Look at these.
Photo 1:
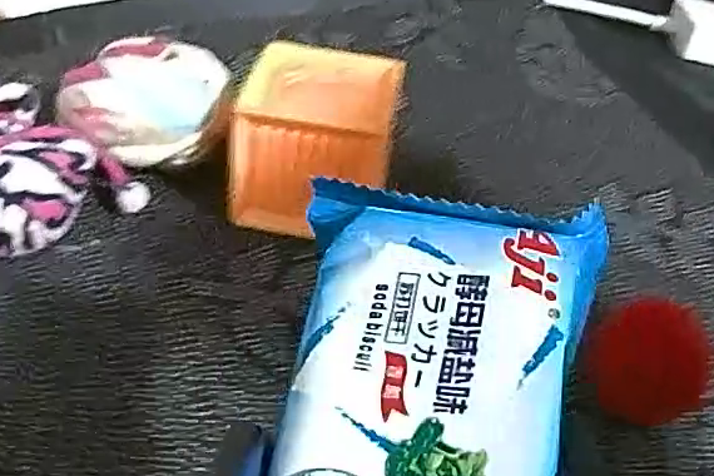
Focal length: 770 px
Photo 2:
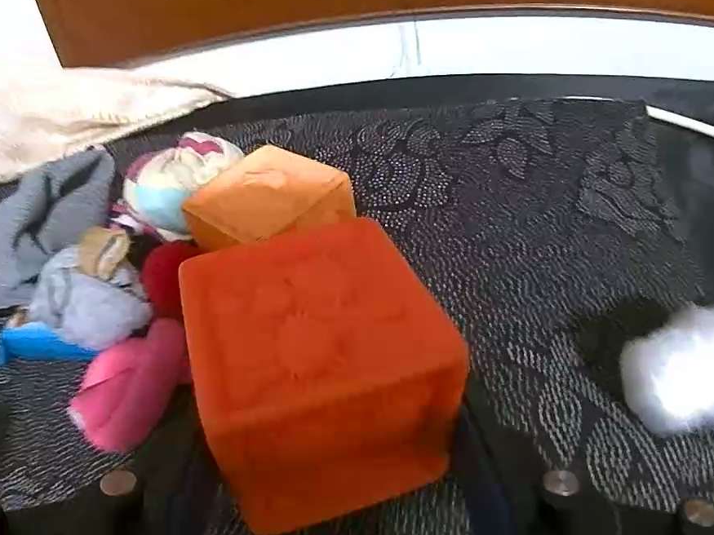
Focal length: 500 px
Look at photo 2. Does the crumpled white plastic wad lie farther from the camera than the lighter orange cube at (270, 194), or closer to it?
closer
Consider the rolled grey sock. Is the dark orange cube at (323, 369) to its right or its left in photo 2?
right
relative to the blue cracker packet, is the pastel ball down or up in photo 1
up
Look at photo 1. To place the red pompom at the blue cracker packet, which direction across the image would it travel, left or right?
left
